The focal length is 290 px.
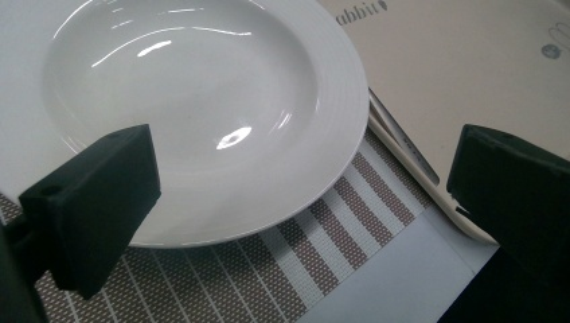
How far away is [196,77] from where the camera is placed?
0.196 metres

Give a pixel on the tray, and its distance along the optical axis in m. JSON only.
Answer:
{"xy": [471, 61], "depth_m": 0.275}

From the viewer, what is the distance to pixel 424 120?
0.227 m

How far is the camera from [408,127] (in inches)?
8.67

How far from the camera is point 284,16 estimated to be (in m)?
0.212

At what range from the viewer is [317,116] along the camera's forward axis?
180mm

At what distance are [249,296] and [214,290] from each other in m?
0.018

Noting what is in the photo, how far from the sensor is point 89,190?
0.060 m

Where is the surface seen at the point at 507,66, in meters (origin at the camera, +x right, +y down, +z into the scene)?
(0.217, -0.093, 0.283)

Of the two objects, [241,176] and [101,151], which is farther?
[241,176]

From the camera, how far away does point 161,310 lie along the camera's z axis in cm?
13.5

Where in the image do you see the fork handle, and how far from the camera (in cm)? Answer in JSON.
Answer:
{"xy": [403, 144], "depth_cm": 20.9}

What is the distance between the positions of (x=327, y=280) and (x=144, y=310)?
9.1 cm

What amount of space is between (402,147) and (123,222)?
18.6 cm

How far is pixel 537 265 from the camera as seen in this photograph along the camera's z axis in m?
0.067

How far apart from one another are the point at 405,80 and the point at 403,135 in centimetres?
5.9

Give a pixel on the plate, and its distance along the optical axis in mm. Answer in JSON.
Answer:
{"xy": [187, 101], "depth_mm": 186}

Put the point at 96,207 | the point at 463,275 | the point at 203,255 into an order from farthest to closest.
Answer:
the point at 463,275 → the point at 203,255 → the point at 96,207

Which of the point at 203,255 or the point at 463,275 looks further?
the point at 463,275

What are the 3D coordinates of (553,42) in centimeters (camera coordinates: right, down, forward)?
(29.8, -13.3, 32.3)
